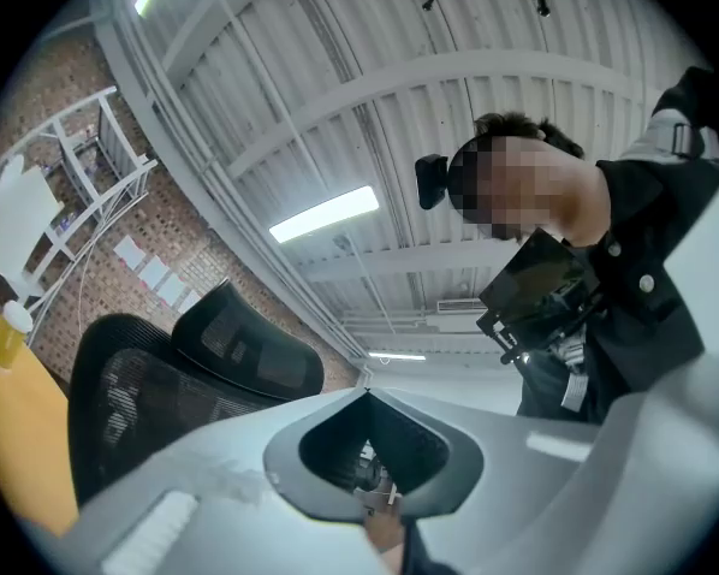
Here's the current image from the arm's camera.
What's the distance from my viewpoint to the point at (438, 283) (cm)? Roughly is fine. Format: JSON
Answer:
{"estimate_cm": 237}
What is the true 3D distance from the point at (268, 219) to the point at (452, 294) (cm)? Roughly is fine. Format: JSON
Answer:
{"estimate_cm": 278}
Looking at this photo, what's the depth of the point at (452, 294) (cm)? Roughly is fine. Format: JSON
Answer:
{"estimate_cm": 243}
